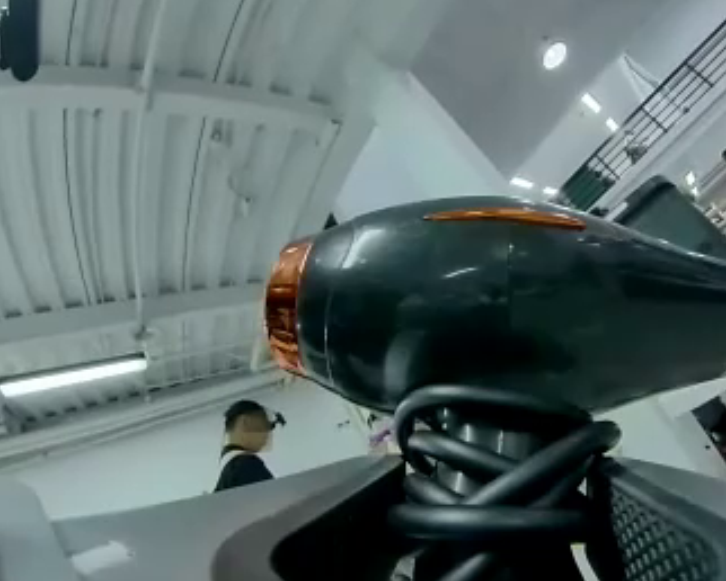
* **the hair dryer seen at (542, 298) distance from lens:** 8.8 cm
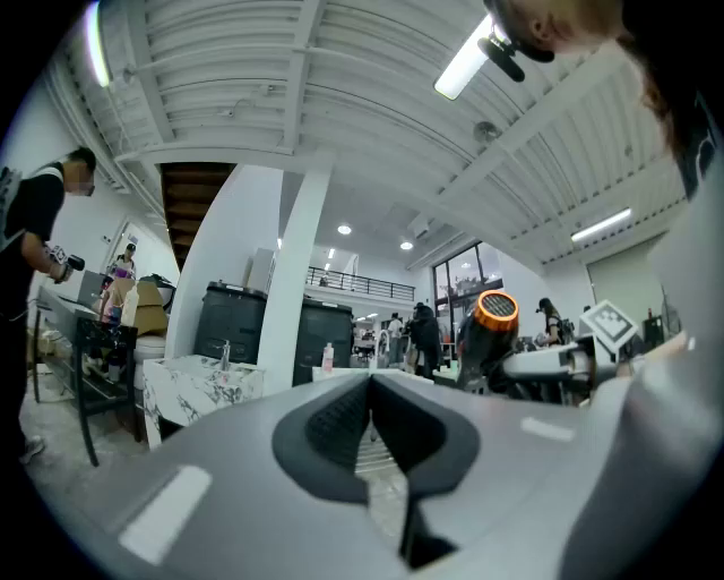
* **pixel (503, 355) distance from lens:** 17.9 cm
